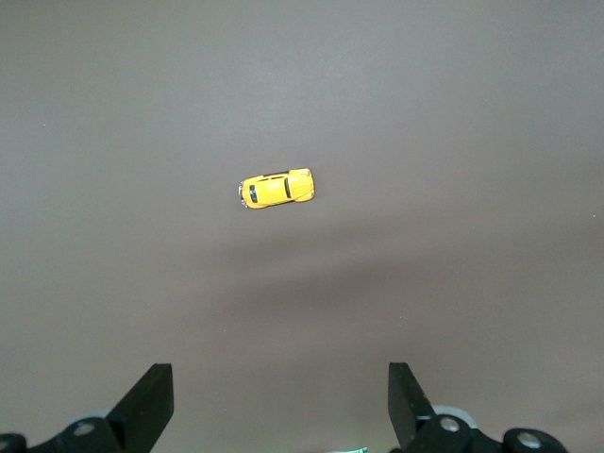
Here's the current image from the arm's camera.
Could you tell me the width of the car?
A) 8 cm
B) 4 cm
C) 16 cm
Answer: B
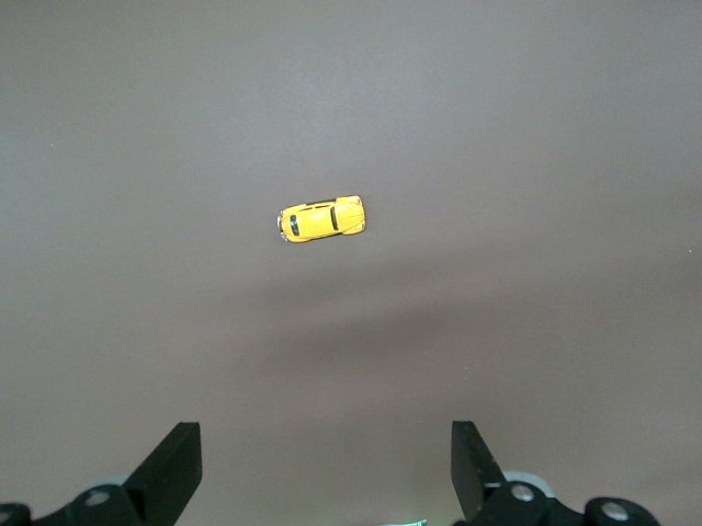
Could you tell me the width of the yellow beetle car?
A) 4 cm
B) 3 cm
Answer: A
